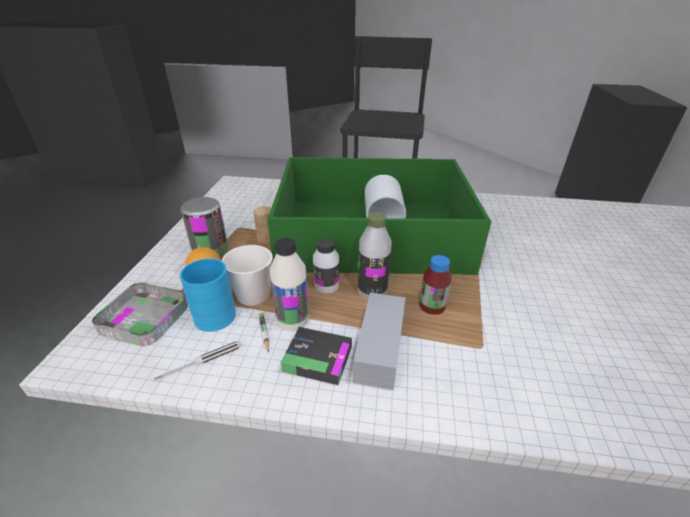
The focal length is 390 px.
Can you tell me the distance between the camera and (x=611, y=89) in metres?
2.00

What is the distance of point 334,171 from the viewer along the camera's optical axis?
95.1 cm

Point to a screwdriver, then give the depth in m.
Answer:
(208, 357), 0.579 m

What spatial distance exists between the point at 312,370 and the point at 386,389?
108mm

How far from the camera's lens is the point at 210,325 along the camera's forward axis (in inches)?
24.64

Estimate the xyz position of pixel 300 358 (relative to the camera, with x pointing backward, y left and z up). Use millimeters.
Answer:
(-562, 64, -144)

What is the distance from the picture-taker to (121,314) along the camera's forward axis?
2.171 ft

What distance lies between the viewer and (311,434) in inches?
20.35

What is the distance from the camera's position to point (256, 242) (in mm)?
852

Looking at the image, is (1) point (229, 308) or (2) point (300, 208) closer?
(1) point (229, 308)

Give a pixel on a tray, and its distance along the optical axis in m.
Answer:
(141, 314), 0.664 m

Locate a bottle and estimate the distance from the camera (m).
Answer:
[374, 257], 0.641 m

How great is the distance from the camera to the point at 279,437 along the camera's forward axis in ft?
3.76

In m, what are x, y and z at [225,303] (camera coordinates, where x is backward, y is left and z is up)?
(-0.622, 0.191, -0.072)

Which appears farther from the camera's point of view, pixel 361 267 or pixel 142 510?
pixel 142 510

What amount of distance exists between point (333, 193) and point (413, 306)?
1.367 ft

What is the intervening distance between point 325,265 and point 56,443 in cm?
105.9

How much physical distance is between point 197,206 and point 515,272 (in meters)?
0.64

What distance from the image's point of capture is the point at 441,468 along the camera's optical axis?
3.532 feet
